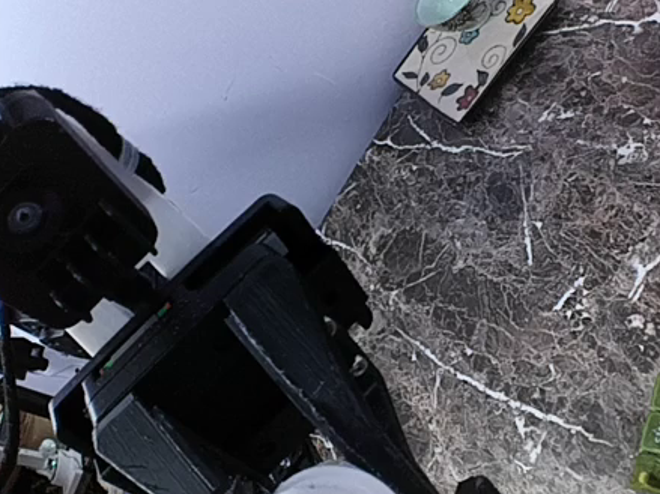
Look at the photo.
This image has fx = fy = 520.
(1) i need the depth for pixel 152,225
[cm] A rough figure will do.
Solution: From the viewpoint of this photo, pixel 152,225 is 11 centimeters away.
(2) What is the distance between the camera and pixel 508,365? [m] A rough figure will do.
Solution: Pixel 508,365 is at a depth of 0.44 meters.
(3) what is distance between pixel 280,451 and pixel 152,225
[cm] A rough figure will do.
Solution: Measured point to point, pixel 280,451 and pixel 152,225 are 9 centimeters apart.
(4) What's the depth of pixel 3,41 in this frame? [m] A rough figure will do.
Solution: The camera is separated from pixel 3,41 by 0.54 meters.
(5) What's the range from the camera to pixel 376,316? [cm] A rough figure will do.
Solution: Seen from the camera, pixel 376,316 lies at a depth of 60 centimeters.
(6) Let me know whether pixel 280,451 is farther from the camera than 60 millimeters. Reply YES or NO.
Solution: YES
